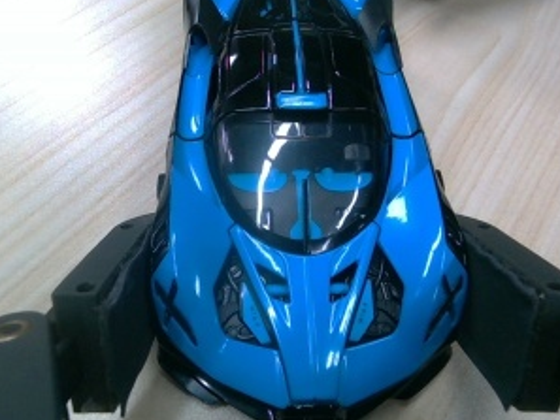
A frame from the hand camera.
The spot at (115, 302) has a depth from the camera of six centimetres.
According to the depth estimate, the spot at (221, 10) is eleven centimetres from the camera.
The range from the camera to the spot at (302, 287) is seven centimetres.
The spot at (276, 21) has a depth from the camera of ten centimetres.
